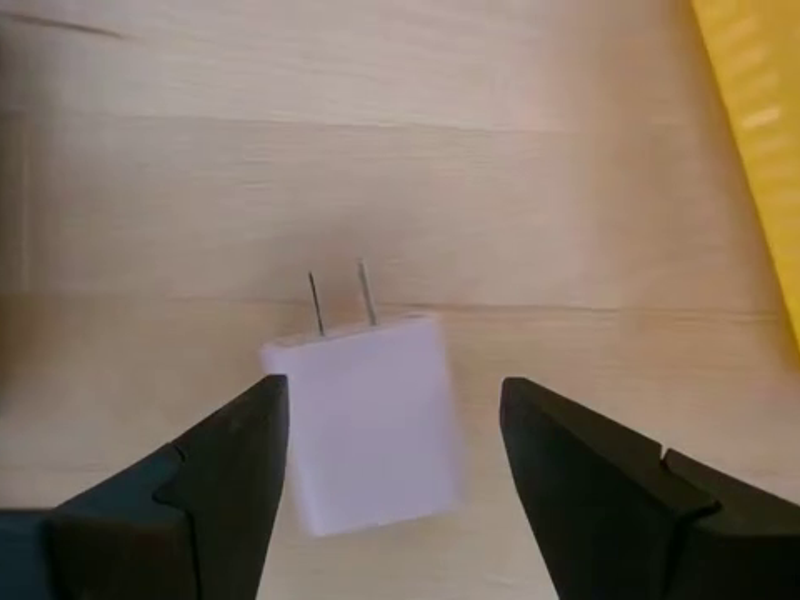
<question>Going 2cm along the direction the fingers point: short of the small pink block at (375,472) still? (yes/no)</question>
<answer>no</answer>
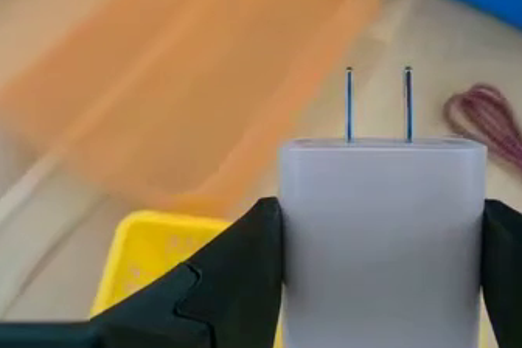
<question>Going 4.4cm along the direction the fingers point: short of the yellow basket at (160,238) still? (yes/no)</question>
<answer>yes</answer>
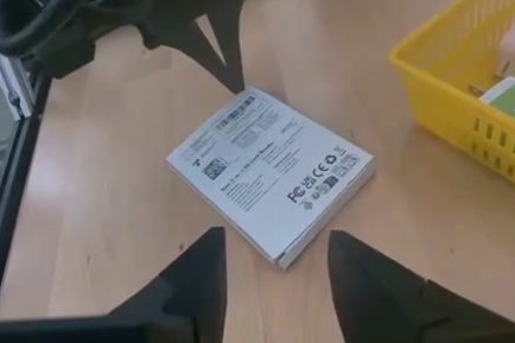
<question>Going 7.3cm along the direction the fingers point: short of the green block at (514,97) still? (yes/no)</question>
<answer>yes</answer>
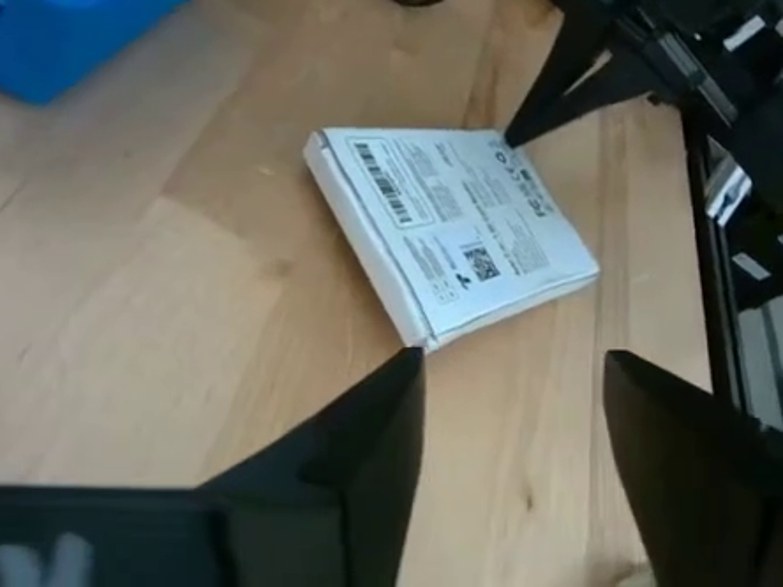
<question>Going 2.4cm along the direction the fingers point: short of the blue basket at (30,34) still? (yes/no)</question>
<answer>yes</answer>
